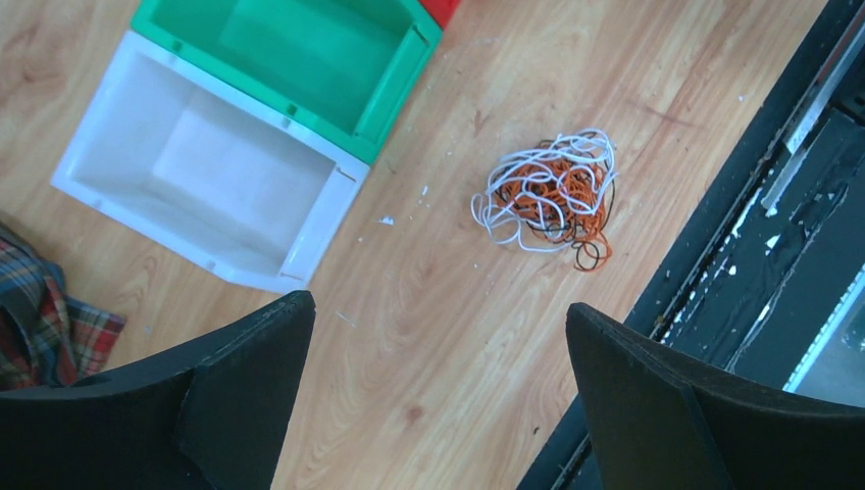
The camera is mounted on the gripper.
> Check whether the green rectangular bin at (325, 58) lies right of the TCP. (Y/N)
N
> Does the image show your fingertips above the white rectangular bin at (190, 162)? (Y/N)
N.
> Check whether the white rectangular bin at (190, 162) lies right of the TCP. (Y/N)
N
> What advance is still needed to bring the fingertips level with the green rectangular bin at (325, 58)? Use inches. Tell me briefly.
About 11 inches, forward only.
